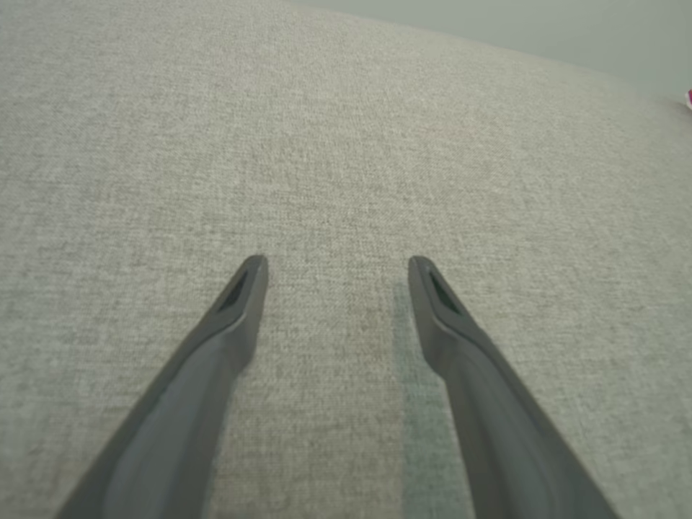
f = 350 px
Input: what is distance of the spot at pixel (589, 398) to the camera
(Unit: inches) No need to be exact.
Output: Its depth is about 4 inches.
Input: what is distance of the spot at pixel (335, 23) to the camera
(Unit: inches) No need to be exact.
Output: Its depth is about 9 inches.
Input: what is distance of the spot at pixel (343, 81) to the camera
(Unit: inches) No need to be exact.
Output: Its depth is about 7 inches.
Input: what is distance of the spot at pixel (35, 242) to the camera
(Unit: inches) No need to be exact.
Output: Its depth is about 3 inches.
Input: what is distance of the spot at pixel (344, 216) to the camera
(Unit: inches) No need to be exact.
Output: Its depth is about 5 inches.
